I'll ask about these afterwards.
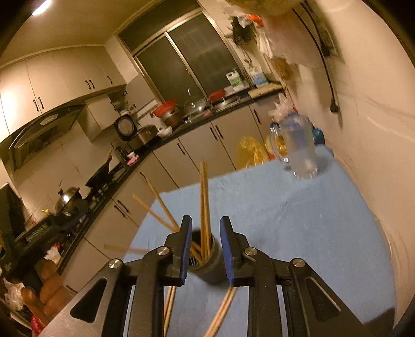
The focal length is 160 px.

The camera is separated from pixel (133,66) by 1.53 metres.
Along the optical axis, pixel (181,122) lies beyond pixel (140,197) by 0.45 metres.
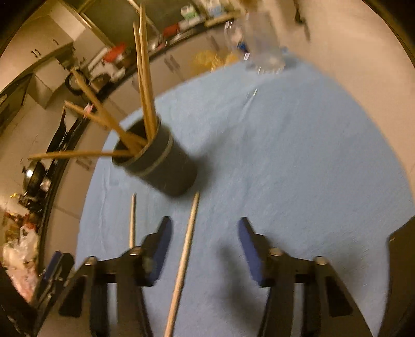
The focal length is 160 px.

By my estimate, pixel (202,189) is 0.22 metres from the camera.
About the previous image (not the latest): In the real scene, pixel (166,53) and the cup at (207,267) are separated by 2.15 metres, point to point.
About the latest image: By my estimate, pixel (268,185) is 0.18 metres from the camera.
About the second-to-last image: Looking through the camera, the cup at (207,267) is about 0.22 metres away.
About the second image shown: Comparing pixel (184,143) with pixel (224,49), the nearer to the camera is pixel (184,143).
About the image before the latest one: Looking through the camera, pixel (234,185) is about 0.49 metres away.
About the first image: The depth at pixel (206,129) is 1.38 metres.
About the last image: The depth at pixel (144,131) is 0.20 metres.
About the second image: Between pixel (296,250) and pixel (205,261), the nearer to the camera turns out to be pixel (296,250).
